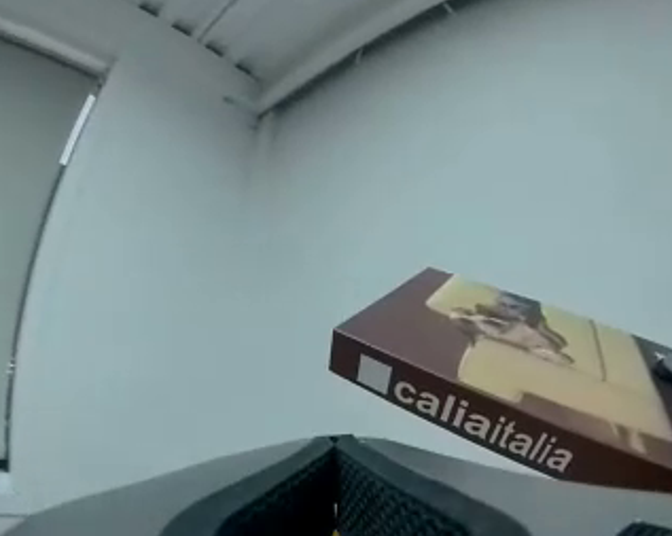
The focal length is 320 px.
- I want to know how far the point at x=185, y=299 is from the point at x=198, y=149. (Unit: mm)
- 933 mm.
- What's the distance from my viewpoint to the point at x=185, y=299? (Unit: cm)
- 164.8 cm.
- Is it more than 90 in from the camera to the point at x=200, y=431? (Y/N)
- N.
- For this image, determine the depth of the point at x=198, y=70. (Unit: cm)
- 189.5 cm.
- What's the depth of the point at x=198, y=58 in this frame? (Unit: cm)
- 189.9 cm.
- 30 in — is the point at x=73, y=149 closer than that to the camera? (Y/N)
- N.
